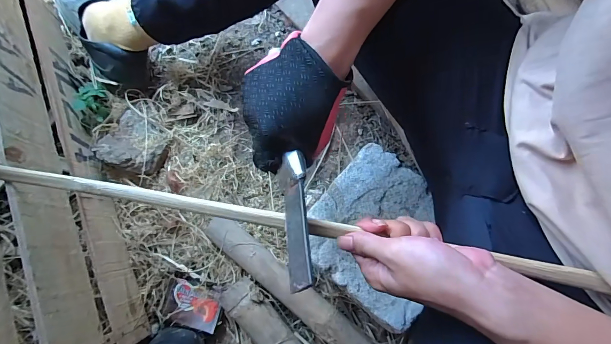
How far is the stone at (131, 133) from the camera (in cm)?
55.0
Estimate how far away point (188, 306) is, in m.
0.51
